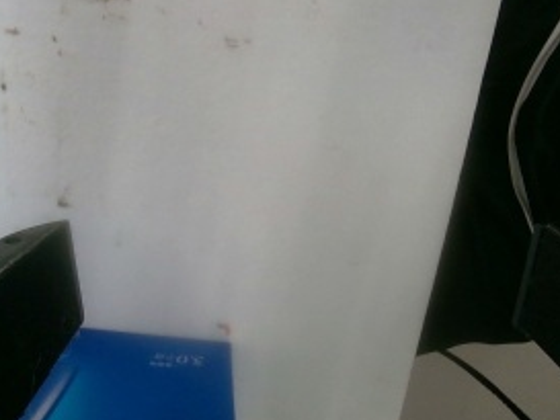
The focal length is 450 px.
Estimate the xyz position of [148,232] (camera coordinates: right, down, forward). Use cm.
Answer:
(-8.5, 1.5, 28.2)

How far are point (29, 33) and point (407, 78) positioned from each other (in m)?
0.23

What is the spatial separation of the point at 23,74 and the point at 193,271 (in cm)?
15.7

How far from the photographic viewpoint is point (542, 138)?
387 mm

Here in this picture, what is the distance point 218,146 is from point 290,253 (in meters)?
0.09

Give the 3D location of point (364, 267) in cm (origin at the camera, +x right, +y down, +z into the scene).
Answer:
(5.7, 4.0, 31.0)

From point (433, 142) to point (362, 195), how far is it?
0.189 ft

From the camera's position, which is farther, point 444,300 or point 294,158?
point 444,300

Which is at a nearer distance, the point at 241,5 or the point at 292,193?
the point at 241,5

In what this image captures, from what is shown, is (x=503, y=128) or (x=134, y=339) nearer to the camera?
(x=134, y=339)

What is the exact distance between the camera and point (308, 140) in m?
0.28

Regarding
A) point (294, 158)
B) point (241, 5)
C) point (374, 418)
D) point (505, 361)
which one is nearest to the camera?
point (241, 5)

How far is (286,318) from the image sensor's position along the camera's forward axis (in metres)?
0.31

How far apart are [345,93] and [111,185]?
6.17 inches

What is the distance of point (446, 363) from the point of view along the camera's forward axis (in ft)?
3.75

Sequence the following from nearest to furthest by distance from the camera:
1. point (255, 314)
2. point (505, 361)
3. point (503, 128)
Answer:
1. point (255, 314)
2. point (503, 128)
3. point (505, 361)

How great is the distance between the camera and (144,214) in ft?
0.91

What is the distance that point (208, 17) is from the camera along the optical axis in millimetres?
259

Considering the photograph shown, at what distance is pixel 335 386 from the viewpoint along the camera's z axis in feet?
1.08

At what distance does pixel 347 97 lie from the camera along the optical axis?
28.2 cm

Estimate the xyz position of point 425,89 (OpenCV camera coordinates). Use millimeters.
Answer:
(91, -76, 288)

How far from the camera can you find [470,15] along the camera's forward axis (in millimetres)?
282

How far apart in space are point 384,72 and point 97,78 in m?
0.17
